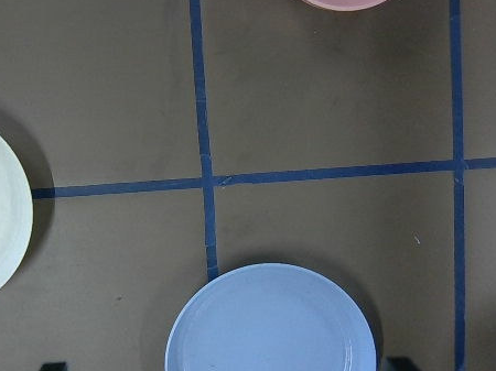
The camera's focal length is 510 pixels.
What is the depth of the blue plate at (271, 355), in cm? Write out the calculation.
Physical size: about 20.2 cm
Edges: (165, 357), (375, 357)
Size in the image = 375 - 165 = 210 px
Distance from the camera = focal length * physical size / size in the image = 510 * 20.2 / 210 = 49.1 cm
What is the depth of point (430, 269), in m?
0.499
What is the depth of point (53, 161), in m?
0.494
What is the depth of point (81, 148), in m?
0.493
